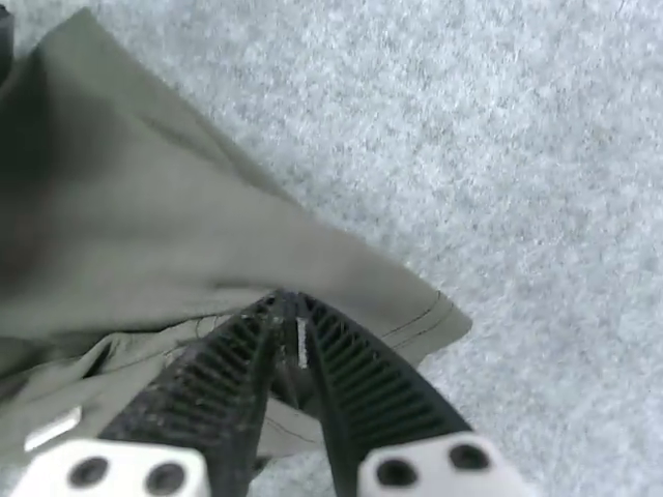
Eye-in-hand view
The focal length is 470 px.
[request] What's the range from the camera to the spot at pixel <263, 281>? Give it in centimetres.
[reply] Depth: 19.0 cm.
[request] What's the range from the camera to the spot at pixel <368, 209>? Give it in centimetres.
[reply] Depth: 20.2 cm.
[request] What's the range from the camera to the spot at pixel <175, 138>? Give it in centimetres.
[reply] Depth: 18.3 cm.
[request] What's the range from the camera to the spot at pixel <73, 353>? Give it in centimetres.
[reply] Depth: 18.4 cm.
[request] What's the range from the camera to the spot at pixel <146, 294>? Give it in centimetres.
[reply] Depth: 18.3 cm.
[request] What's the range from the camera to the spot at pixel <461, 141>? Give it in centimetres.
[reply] Depth: 20.4 cm.
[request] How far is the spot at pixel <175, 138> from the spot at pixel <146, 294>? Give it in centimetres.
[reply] Looks like 6.2 cm.
